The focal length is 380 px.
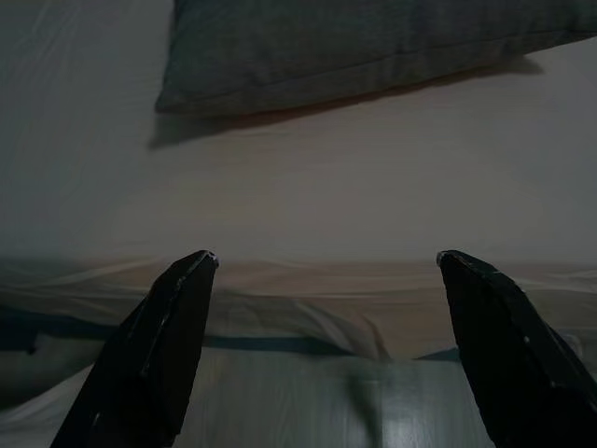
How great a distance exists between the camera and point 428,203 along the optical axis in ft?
1.234

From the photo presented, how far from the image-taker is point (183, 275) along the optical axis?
0.288 ft

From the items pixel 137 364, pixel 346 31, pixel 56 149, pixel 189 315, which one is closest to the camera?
pixel 137 364

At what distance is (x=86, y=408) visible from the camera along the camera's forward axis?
2.45 inches

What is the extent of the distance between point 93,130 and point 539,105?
51.6 cm

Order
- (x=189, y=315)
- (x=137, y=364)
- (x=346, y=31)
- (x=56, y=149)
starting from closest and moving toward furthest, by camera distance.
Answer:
1. (x=137, y=364)
2. (x=189, y=315)
3. (x=346, y=31)
4. (x=56, y=149)

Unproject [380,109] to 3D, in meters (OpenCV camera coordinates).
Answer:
(0.087, -0.130, 0.423)

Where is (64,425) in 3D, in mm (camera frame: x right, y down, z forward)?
(-38, 32, 62)

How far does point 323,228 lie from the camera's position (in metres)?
0.369

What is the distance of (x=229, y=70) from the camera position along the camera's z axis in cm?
34.1

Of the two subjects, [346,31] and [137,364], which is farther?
[346,31]

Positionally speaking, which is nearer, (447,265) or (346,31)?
(447,265)

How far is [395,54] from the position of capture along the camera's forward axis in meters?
0.352

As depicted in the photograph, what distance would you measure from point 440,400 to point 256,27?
0.696 m

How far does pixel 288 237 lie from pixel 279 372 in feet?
1.545

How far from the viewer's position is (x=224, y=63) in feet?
1.118

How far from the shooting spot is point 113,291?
1.355ft

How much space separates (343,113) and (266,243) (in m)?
0.171

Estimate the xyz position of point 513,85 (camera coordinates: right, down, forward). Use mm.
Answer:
(245, -164, 439)

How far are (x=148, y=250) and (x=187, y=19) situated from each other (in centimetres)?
24.5

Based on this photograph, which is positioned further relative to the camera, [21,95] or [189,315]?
[21,95]

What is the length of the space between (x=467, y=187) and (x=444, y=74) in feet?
0.391

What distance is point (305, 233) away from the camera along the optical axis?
0.368m
